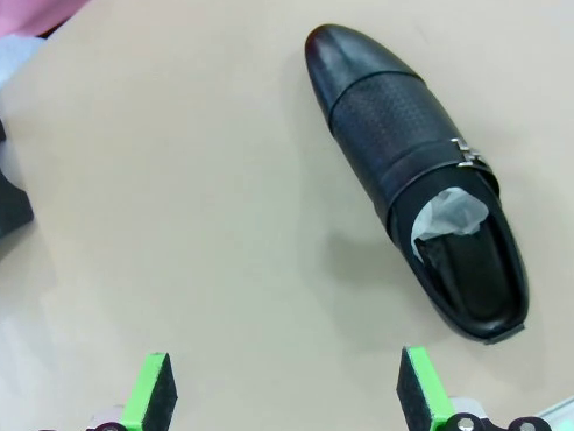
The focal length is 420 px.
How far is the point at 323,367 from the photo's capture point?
36.2cm

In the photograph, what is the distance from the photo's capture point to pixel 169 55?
38.9 cm

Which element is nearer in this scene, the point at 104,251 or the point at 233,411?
the point at 233,411

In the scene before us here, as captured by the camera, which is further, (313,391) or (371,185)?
(313,391)

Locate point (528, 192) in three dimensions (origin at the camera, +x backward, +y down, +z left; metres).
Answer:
(-0.312, -0.021, -0.200)

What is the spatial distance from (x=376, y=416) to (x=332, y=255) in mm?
155

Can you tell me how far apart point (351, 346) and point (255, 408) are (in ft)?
0.380

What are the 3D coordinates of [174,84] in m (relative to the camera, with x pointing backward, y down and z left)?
(-0.388, -0.128, 0.109)

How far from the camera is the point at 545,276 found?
0.310m

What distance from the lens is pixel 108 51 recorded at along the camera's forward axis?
1.338ft

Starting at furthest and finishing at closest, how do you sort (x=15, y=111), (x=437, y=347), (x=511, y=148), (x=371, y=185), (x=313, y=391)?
(x=15, y=111)
(x=313, y=391)
(x=437, y=347)
(x=511, y=148)
(x=371, y=185)

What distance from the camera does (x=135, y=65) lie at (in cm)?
39.9

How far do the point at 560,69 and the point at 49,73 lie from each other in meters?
0.537

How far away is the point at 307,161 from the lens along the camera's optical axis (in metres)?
0.358

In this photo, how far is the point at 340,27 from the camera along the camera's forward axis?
32.1 centimetres

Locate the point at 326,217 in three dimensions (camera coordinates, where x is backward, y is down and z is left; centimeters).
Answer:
(-35.6, 0.1, -3.3)

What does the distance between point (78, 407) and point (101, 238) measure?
22.3cm

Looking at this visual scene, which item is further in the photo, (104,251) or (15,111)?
(15,111)

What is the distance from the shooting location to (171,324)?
399 millimetres

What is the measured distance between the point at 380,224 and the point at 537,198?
0.138m

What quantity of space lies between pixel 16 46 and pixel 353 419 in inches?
80.86

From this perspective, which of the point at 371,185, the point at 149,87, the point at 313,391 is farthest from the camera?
the point at 149,87

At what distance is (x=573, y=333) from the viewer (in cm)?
30.3
